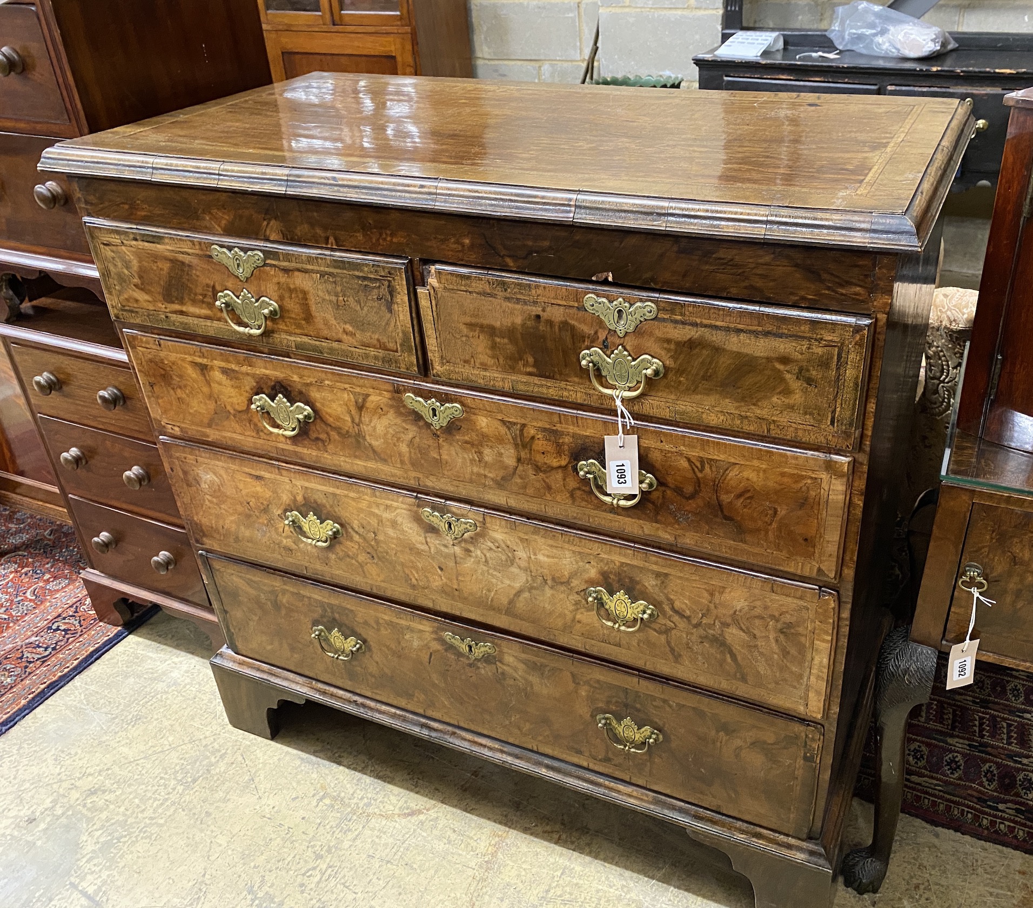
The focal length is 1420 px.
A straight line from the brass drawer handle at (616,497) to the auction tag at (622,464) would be 0.2 ft long.
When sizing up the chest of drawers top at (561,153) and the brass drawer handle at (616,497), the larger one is the chest of drawers top.
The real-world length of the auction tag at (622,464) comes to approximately 0.2 ft.
